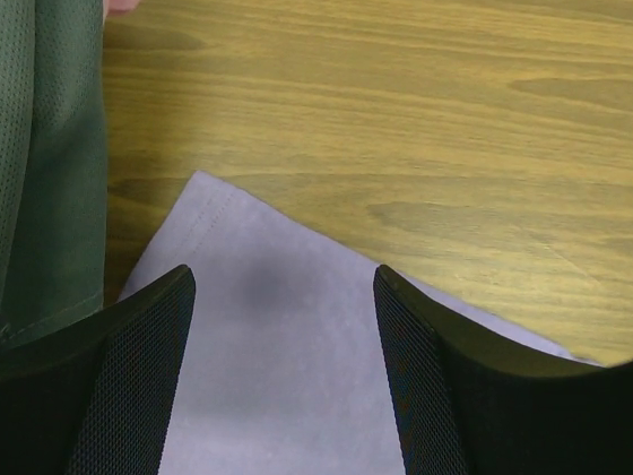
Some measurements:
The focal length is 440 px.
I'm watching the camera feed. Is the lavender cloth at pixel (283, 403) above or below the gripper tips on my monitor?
below
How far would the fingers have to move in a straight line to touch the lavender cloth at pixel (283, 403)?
~8 cm
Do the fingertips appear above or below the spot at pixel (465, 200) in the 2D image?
below
